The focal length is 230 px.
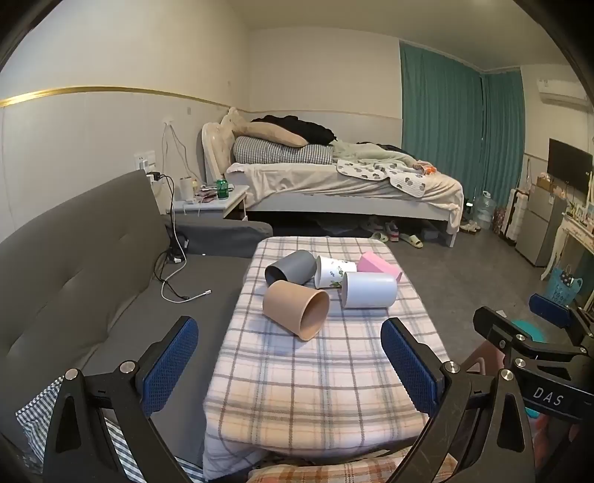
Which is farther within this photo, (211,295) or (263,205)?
(263,205)

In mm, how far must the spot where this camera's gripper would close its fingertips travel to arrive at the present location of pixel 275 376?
231

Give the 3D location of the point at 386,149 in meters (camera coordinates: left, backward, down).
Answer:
(-0.982, -1.984, -1.059)

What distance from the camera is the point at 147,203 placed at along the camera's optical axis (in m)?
0.858

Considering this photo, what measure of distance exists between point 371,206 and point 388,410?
1574 mm

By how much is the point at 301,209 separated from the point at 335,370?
1.476 metres

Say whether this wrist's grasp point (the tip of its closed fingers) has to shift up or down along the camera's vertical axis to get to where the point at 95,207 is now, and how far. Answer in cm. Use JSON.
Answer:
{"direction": "up", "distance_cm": 20.0}

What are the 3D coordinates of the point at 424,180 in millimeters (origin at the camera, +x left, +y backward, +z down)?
(-1064, -1494, -581)

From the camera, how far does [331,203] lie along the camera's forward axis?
65.01 inches

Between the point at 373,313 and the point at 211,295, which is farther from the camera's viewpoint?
the point at 211,295

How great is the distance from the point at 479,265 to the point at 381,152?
1.349 m

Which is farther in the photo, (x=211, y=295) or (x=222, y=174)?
(x=222, y=174)

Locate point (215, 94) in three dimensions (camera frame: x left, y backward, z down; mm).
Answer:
(651, -1590, -1424)

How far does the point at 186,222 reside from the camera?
1.014m

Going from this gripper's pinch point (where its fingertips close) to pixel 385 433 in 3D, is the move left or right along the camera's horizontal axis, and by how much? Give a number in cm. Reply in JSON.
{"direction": "right", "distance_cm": 12.7}

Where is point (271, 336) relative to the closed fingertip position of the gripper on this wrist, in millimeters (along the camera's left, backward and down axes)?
(29, -249, 106)

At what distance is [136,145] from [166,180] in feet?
1.053

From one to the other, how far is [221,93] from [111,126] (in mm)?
1425

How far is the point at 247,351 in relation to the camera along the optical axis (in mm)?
348

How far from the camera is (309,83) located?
2380mm

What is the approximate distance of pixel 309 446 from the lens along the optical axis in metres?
0.210

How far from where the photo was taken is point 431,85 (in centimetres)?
210.9

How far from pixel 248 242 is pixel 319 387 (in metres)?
0.781

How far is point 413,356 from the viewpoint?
0.241 ft

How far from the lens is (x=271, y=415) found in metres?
0.250

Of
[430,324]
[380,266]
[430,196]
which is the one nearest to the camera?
[430,324]

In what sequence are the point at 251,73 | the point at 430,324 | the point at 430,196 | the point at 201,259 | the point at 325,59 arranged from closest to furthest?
the point at 430,324 < the point at 201,259 < the point at 430,196 < the point at 325,59 < the point at 251,73
